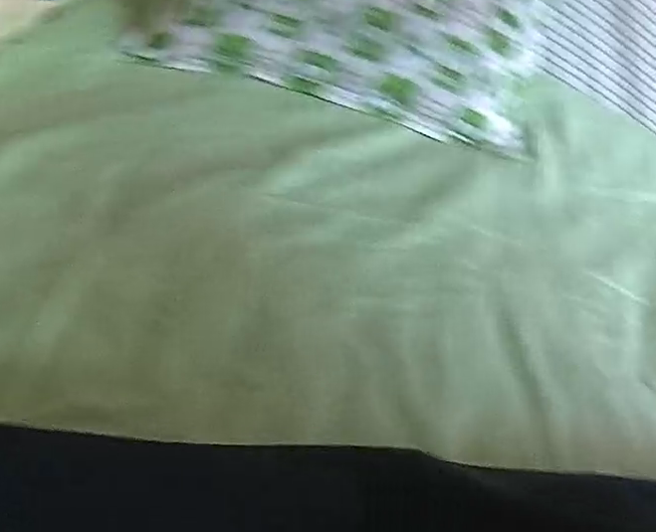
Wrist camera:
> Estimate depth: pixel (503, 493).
~216 mm.
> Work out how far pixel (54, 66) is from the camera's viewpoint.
~452 mm.
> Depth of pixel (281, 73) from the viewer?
~506 mm.
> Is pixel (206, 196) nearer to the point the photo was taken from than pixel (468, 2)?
Yes.
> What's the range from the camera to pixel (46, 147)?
~363 mm.
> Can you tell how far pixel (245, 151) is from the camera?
~418 mm.
